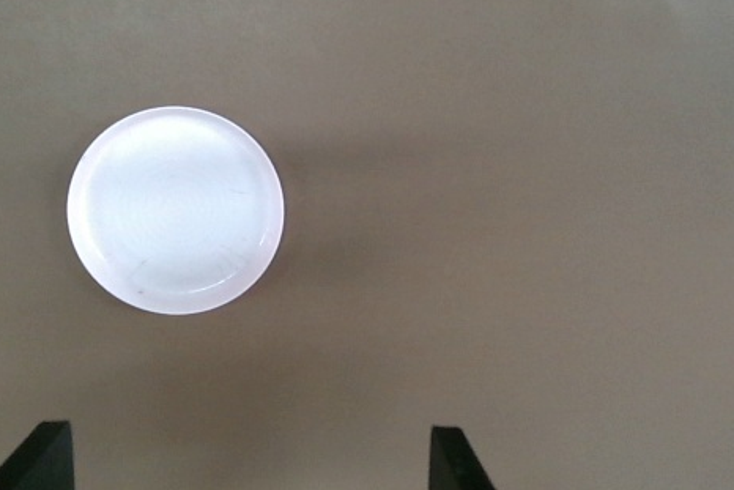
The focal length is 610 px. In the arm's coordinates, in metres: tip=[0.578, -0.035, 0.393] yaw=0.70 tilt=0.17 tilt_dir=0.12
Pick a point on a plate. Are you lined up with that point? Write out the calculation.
Plate: at (175, 211)
Spot straight below the gripper: (218, 196)
Error right in the picture ≈ -0.038 m
Error up in the picture ≈ -0.012 m
Picture right, in the arm's axes = (cos(yaw), sin(yaw)) = (cos(0.70), sin(0.70)) = (0.765, 0.644)
Picture up, in the arm's axes = (-sin(yaw), cos(yaw)) = (-0.644, 0.765)
Move = error right * picture right + error up * picture up = -0.038 * (0.765, 0.644) + (-0.012) * (-0.644, 0.765) = (-0.021, -0.034) m
Goal = tip + move = (0.578, -0.035) + (-0.021, -0.034) = (0.557, -0.069) m
Distance to move = sqrt((-0.021)^2 + (-0.034)^2) = 0.040 m
Lined up (within 0.02 m)? 0.040 >= 0.02, so no
